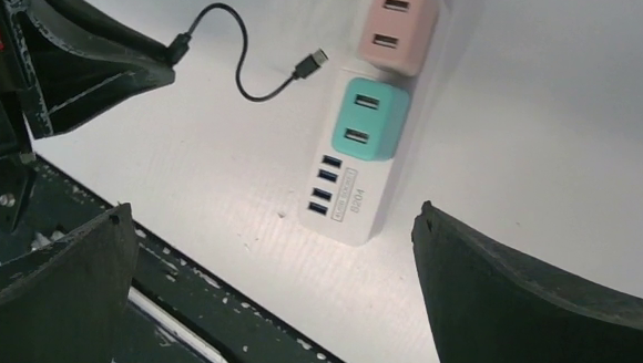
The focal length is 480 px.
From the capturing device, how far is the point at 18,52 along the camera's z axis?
0.609 ft

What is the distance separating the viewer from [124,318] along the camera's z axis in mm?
400

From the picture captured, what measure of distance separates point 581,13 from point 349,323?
0.776 ft

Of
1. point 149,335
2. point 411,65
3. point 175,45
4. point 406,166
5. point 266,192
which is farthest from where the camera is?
point 149,335

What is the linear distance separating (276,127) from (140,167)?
13.0cm

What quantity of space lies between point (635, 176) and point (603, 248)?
4.3 centimetres

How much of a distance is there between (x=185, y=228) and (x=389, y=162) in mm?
182

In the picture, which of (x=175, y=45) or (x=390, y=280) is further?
(x=390, y=280)

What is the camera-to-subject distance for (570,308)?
0.256 feet

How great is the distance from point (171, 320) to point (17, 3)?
0.931 ft

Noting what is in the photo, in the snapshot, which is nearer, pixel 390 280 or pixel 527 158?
pixel 527 158

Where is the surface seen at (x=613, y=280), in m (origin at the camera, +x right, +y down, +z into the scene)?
(0.160, 0.054, 0.278)

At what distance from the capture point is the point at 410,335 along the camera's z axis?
320 mm

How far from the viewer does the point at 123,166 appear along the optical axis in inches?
15.56

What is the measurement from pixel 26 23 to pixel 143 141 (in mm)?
204

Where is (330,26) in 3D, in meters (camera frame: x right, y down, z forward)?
(0.006, -0.106, 0.323)

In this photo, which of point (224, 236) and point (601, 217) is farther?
point (224, 236)

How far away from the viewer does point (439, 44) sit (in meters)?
0.300

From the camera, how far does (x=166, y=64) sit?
273mm

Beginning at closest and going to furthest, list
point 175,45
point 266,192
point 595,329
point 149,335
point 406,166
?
point 595,329
point 175,45
point 406,166
point 266,192
point 149,335

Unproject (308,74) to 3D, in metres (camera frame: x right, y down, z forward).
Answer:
(-0.009, -0.075, 0.331)

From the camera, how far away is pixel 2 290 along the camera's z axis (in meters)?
0.078

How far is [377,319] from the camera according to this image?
327 mm
